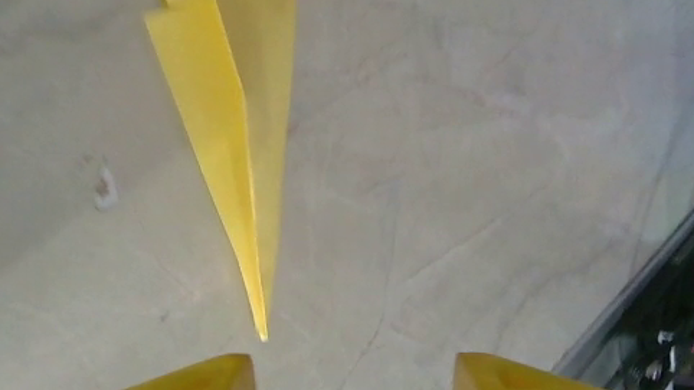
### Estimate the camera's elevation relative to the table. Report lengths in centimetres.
13.6 cm

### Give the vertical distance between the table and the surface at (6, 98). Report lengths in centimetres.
0.0 cm

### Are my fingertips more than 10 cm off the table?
No

